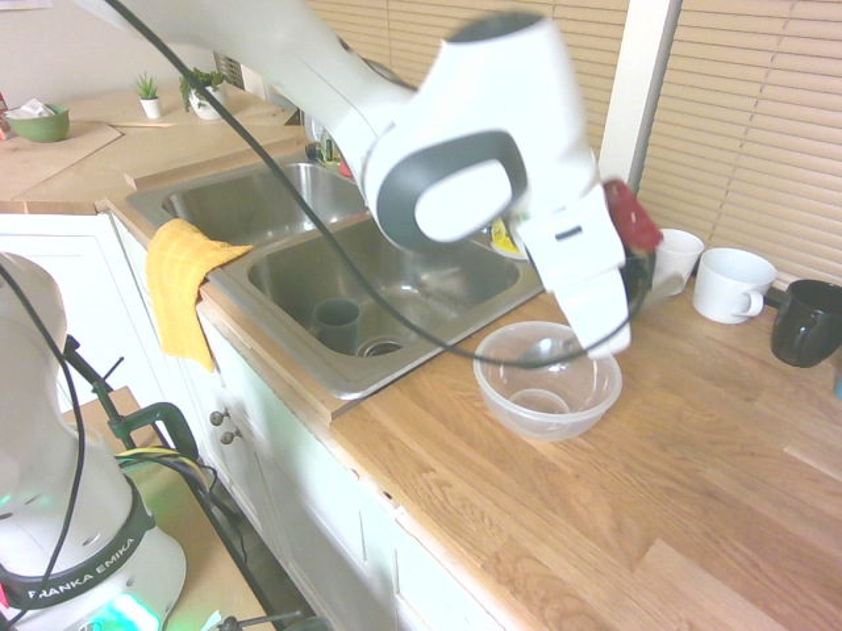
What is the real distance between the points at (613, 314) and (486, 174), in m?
0.154
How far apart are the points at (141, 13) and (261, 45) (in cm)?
11.0
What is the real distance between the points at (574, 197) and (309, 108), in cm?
21.9
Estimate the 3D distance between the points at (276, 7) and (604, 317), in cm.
32.2
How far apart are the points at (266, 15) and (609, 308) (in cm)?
31.9
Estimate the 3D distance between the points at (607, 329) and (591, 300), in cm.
3.1
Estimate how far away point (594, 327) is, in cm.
40.9
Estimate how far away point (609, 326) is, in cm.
40.8
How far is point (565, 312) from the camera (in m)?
0.404
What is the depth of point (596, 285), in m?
0.397
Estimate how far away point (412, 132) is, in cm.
35.4
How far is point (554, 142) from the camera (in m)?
0.361
